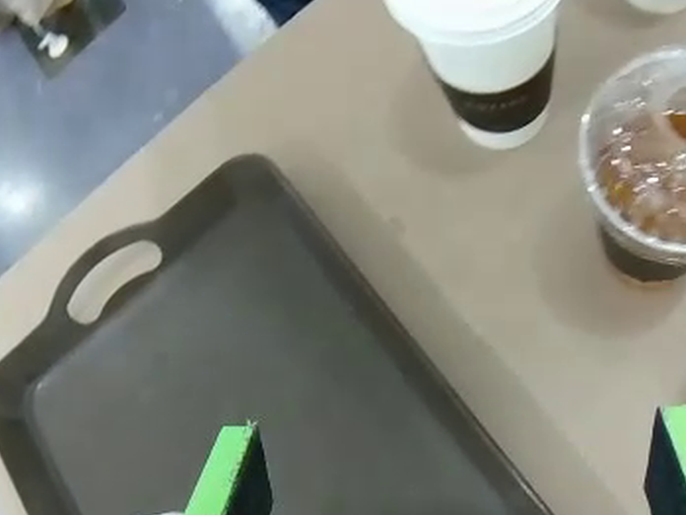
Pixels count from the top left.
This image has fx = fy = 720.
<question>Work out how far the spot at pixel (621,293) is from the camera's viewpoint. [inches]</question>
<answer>16.1 inches</answer>
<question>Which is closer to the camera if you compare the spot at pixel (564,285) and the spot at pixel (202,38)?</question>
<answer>the spot at pixel (564,285)</answer>
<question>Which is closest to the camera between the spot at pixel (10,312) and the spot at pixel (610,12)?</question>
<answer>the spot at pixel (610,12)</answer>
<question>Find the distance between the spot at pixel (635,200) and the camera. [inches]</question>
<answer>11.4 inches</answer>
